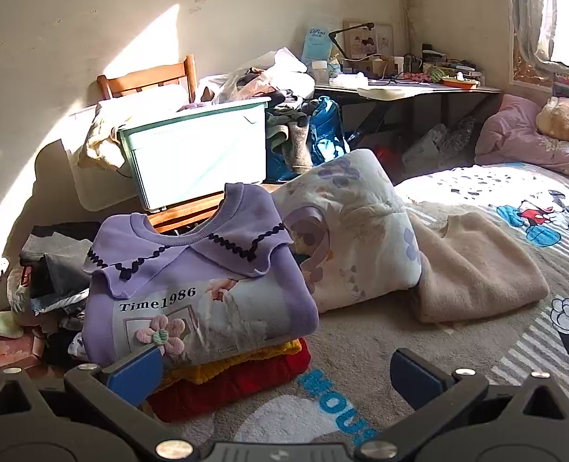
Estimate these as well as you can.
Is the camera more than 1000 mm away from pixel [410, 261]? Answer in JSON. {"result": false}
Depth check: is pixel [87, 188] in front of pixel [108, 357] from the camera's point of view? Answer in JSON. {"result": false}
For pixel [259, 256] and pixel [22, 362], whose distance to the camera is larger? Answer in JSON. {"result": "pixel [22, 362]"}
